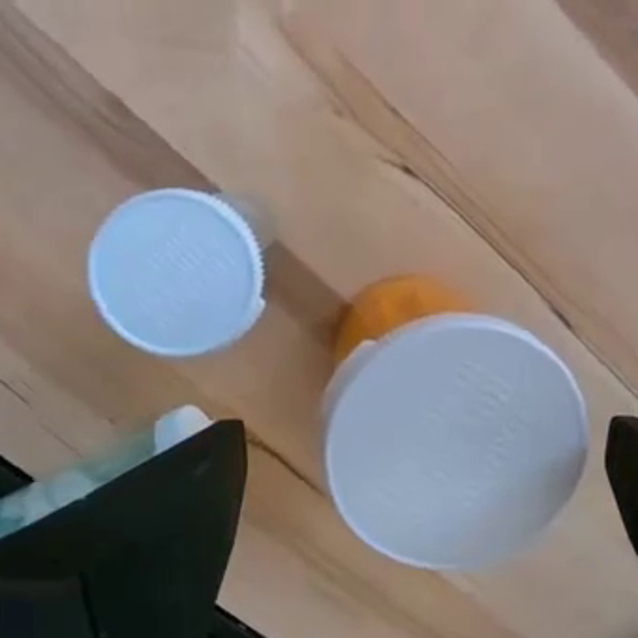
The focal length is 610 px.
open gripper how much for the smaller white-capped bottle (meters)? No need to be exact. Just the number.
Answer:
0.03
